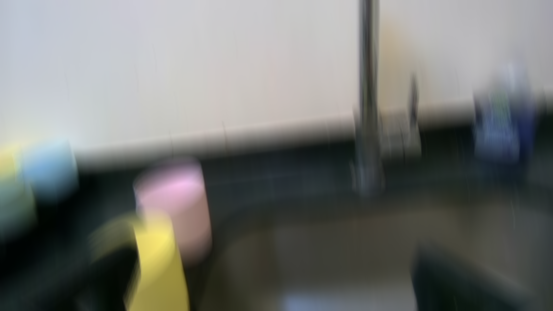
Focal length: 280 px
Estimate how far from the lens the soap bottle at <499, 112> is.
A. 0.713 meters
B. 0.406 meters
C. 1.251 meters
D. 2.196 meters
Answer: B
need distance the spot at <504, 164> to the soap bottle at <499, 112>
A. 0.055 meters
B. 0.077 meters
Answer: B
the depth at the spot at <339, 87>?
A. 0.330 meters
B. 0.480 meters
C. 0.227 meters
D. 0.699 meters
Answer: B
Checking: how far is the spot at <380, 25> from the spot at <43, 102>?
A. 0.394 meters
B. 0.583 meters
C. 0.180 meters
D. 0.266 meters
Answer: B
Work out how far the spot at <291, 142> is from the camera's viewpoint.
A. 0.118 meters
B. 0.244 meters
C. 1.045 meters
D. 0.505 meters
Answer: D
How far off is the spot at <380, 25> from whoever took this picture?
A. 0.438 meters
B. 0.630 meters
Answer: A
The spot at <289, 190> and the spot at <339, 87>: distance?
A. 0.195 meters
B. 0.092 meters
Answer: A
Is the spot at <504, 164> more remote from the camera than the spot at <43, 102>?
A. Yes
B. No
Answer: B
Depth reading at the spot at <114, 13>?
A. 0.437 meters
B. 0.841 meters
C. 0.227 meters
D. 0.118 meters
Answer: A
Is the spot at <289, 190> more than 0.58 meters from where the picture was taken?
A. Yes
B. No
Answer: B
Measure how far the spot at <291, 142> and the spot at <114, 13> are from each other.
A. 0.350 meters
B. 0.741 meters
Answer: A
